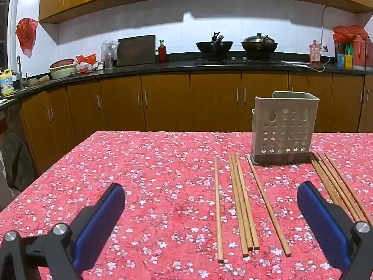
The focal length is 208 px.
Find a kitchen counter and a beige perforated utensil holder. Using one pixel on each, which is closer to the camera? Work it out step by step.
Kitchen counter: at (179, 67), depth ≈ 146.1 cm
Beige perforated utensil holder: at (284, 129), depth ≈ 39.3 cm
Depths: 39.3 < 146.1
Closer to the camera: beige perforated utensil holder
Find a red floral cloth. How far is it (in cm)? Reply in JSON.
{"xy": [152, 177], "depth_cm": 37.7}
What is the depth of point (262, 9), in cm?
179.6
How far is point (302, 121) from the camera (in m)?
0.39
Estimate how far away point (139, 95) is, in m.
1.51
